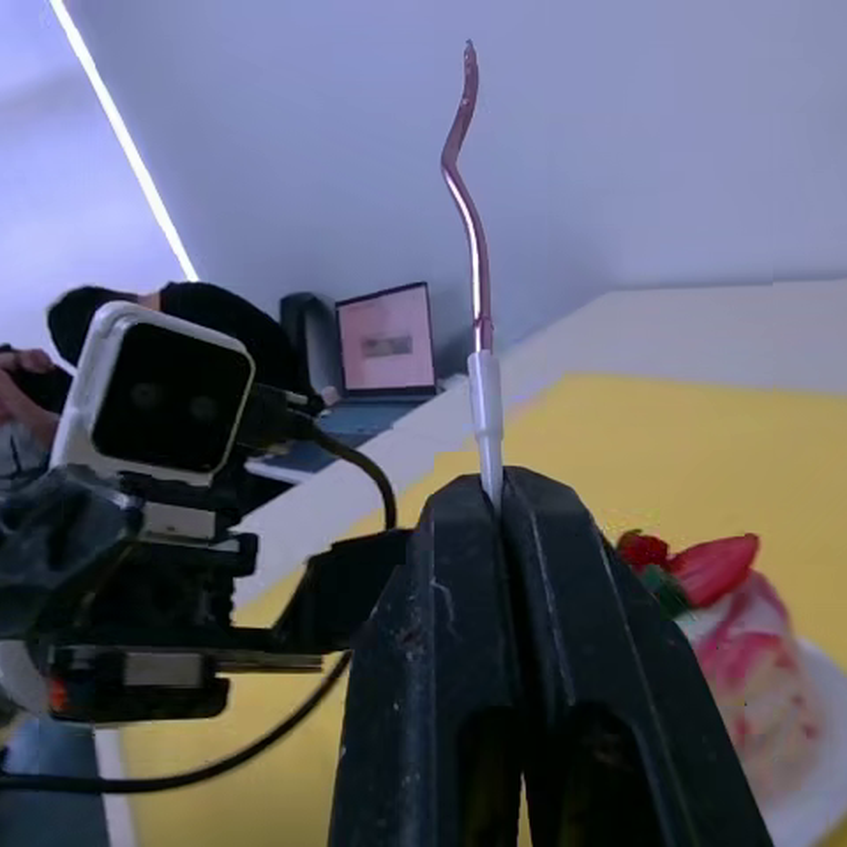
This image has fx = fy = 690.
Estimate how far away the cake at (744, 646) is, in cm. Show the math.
Actual size ≈ 8.4 cm
Opposite edges: (690, 549), (810, 765)
Apparent size = sqrt((810 - 690)^2 + (765 - 549)^2) = 247 px
Depth = focal length * actual size / apparent size = 690 * 8.4 / 247 = 23.5 cm
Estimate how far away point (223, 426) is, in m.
0.23
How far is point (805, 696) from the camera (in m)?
0.24
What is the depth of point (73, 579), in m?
0.14
